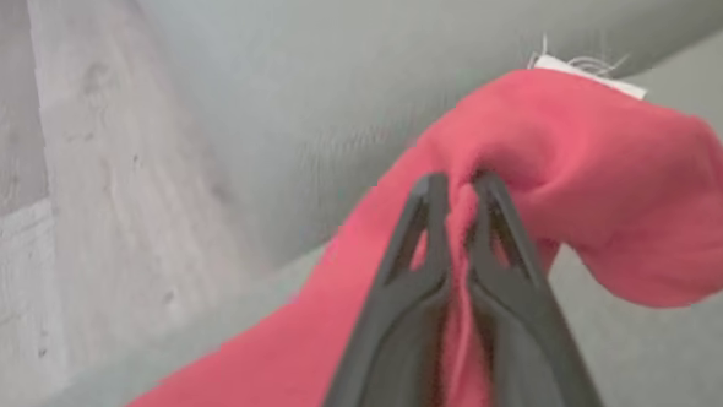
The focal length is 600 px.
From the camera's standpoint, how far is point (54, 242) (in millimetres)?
987

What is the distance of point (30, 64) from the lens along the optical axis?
1463 mm

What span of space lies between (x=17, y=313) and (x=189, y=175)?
30.4cm

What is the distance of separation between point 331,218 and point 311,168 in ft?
0.143

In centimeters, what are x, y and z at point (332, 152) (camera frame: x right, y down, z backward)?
(-2.2, -4.1, -48.5)

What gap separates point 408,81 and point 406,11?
0.098 metres

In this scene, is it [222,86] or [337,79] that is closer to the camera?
[337,79]

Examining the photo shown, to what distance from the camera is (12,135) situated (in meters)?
1.245

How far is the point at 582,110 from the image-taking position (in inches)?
4.39

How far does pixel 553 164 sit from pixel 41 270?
0.979m

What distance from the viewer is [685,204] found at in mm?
120

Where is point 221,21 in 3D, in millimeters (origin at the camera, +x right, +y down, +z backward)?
(-149, -196, -656)

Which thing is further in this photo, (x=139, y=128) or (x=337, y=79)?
(x=139, y=128)

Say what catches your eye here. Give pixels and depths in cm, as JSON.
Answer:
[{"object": "garment", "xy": [640, 204], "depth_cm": 11.5}]

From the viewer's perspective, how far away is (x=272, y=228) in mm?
556

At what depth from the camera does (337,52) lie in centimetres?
53.9

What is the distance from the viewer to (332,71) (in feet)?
1.725
